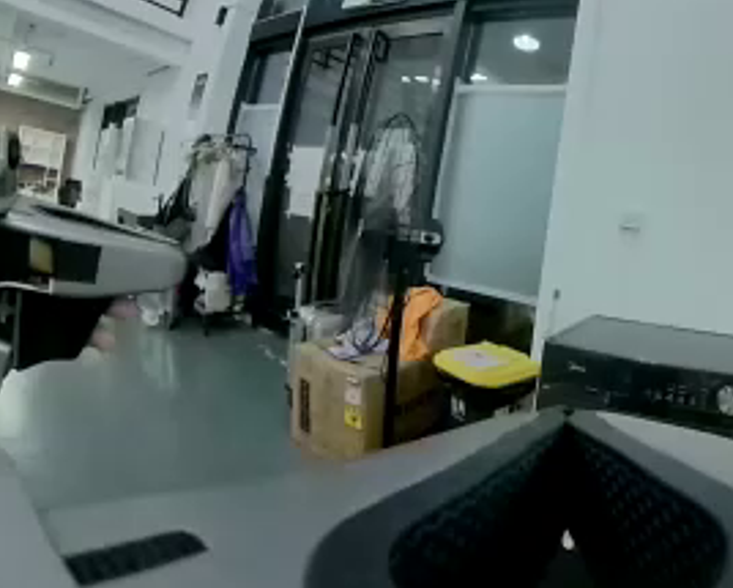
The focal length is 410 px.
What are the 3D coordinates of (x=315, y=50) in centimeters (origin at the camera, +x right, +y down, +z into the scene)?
(-57.8, -203.0, 342.9)

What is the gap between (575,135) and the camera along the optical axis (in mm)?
1573

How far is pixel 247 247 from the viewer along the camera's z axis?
11.691 ft

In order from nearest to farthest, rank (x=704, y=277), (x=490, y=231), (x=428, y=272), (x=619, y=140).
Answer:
1. (x=704, y=277)
2. (x=619, y=140)
3. (x=490, y=231)
4. (x=428, y=272)

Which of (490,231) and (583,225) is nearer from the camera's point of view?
(583,225)

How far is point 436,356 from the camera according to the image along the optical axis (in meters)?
1.877

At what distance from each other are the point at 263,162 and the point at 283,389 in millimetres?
2070

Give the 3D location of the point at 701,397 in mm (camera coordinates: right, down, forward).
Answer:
(718, 281, 734)

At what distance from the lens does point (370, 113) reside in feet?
9.768

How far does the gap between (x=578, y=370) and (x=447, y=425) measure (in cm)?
99.8

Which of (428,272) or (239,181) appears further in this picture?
(239,181)

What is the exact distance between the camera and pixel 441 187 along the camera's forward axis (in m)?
2.552

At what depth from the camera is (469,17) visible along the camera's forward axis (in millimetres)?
2314

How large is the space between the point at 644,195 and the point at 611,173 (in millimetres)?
180

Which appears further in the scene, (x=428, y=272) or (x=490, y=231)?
(x=428, y=272)

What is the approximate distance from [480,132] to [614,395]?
1909mm

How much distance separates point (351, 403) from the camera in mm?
1834

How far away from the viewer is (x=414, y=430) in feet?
6.743

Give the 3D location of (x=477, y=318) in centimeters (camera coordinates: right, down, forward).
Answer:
(65.9, 16.3, 254.7)

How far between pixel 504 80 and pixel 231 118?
3065 millimetres

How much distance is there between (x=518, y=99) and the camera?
2.134m

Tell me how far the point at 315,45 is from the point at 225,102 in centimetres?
126.7

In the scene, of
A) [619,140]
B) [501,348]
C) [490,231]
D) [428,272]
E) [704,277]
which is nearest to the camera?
[704,277]
